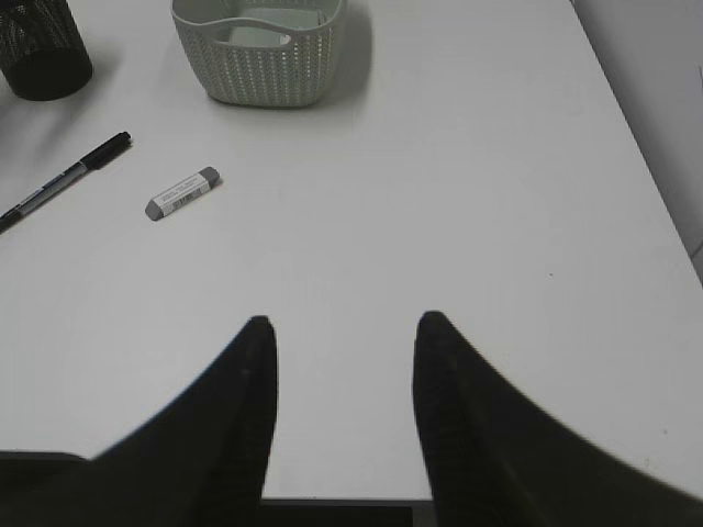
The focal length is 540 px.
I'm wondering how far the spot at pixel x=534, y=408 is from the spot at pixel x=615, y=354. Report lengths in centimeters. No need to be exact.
32
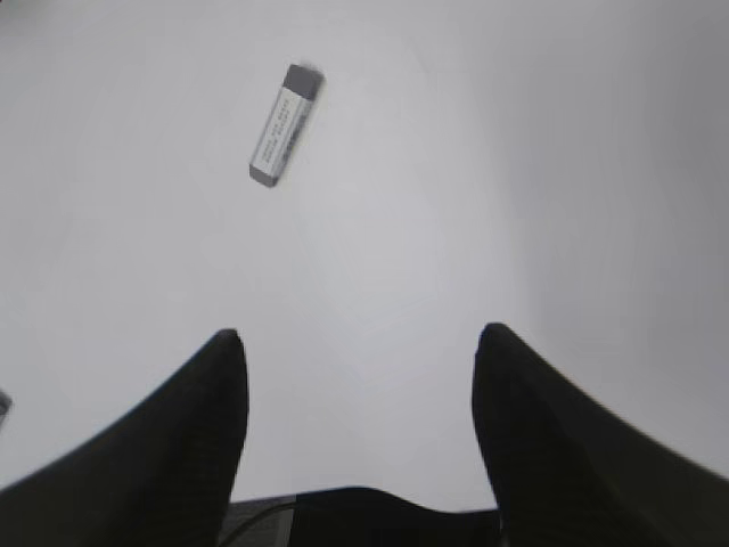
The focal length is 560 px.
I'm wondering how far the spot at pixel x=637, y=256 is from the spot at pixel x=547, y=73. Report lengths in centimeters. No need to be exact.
9
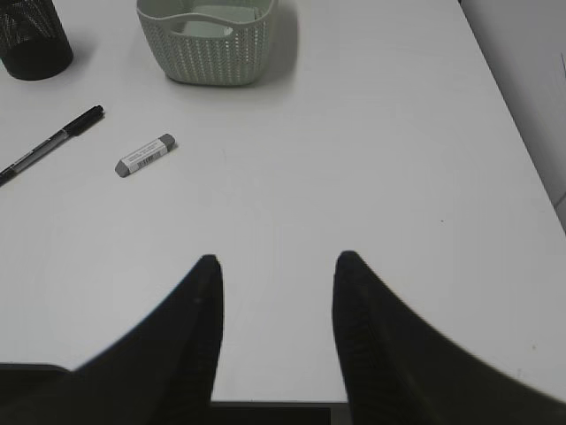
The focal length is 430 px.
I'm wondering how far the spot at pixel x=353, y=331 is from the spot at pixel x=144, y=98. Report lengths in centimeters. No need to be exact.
47
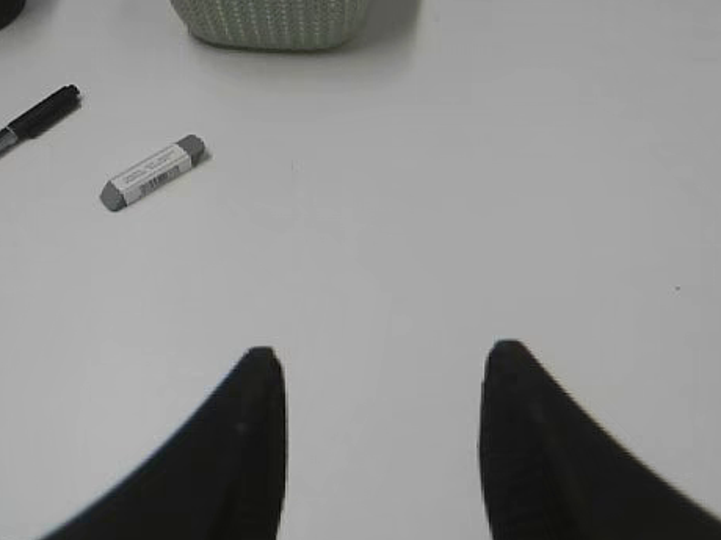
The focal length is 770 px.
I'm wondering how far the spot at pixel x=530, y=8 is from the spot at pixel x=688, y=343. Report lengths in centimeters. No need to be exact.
28
